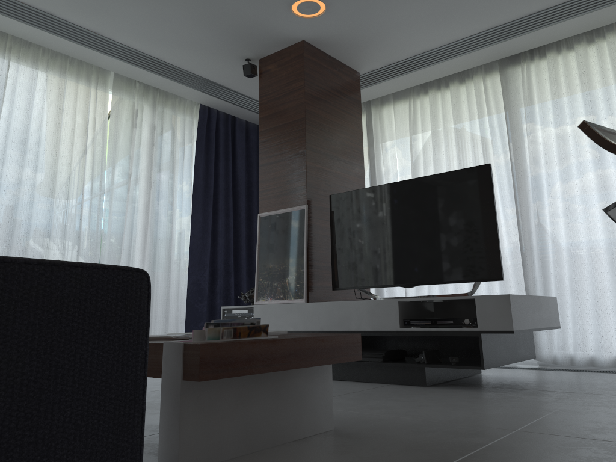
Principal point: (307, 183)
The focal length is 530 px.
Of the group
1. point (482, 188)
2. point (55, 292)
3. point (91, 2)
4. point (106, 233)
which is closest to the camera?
point (55, 292)

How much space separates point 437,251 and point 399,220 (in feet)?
1.12

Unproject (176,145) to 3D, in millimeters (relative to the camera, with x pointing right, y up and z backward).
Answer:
(-1297, 372, -5243)

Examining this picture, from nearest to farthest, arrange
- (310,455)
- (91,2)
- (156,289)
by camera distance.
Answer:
(310,455), (91,2), (156,289)

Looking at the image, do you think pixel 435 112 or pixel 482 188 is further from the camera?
pixel 435 112

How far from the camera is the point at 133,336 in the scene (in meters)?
0.89

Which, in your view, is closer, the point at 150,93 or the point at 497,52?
the point at 497,52

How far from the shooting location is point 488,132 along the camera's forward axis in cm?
472

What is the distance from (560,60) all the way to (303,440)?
384cm

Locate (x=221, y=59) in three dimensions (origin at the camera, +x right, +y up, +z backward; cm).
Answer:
(-74, 106, -453)

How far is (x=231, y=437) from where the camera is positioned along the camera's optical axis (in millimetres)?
1606

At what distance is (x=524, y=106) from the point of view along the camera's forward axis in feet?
14.6

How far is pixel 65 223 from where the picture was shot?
4192mm

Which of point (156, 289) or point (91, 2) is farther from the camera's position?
point (156, 289)

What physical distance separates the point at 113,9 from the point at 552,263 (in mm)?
3800

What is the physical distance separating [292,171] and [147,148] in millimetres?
1641

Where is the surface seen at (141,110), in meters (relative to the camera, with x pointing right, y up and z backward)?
(-1.55, 0.68, -4.94)

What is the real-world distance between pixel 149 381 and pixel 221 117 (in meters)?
2.91

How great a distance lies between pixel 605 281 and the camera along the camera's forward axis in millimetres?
3921

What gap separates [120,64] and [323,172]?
2031 mm

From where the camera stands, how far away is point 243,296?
14.6ft

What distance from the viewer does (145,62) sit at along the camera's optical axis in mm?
4548

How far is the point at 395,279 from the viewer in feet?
11.5
